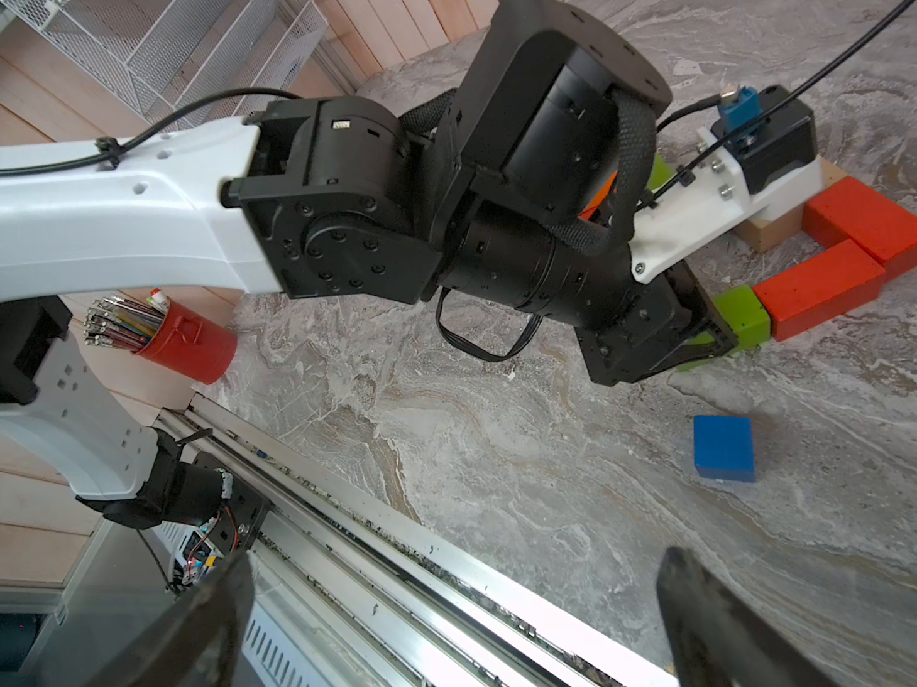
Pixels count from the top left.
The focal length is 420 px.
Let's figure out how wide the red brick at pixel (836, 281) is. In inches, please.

1.5 inches.

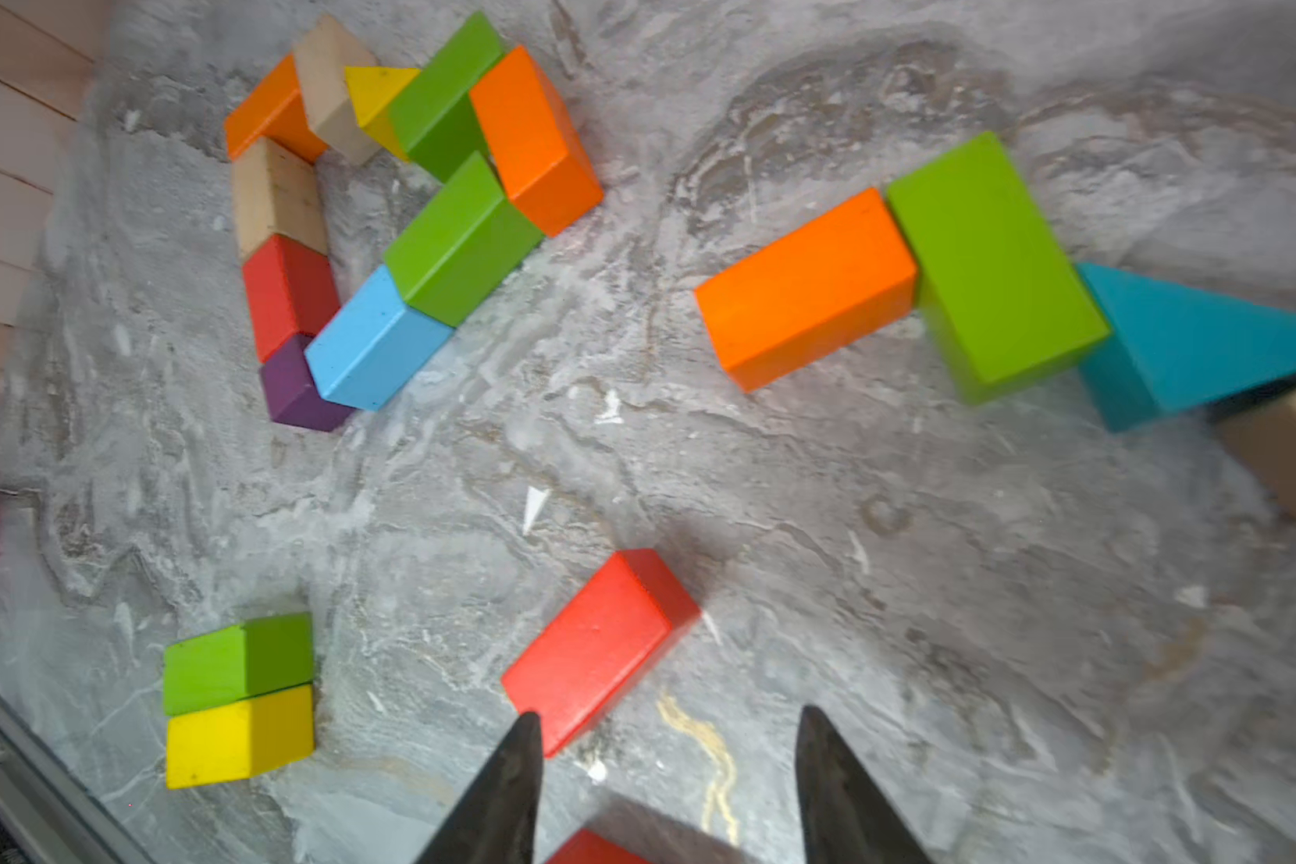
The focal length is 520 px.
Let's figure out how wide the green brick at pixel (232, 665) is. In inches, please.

1.2 inches.

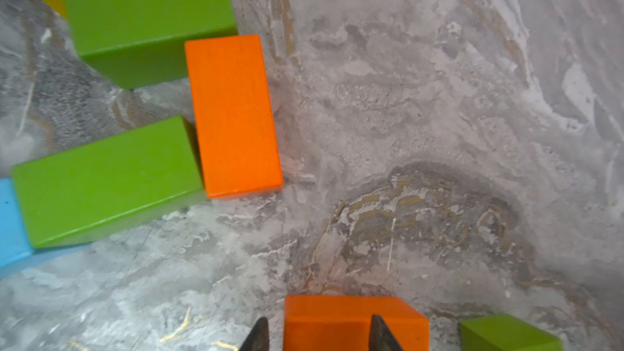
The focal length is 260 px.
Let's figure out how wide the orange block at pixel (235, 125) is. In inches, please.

1.2 inches.

